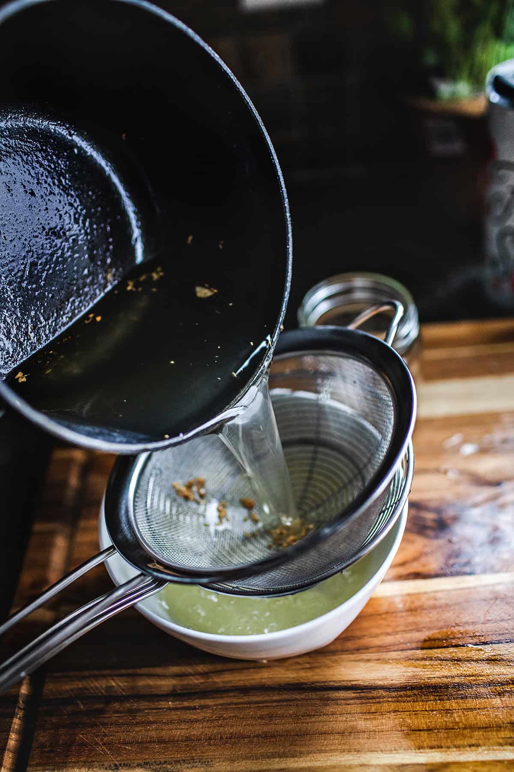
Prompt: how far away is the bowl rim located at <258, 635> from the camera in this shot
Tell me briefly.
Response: I'd say 484 millimeters.

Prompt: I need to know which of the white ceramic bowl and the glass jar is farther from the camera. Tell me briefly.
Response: Looks like the glass jar.

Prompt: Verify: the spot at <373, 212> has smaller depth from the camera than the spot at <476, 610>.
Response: no

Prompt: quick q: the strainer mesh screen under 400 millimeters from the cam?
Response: no

